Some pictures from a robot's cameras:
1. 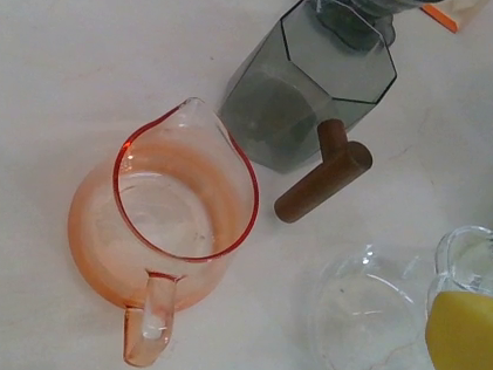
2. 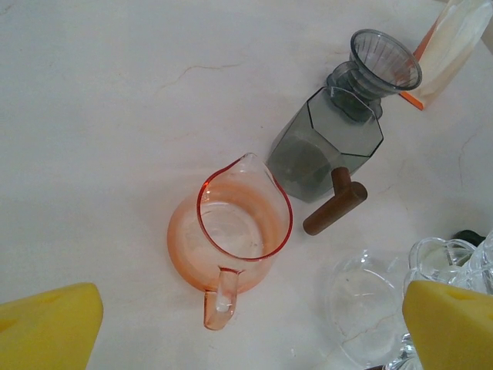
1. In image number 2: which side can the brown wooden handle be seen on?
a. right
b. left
a
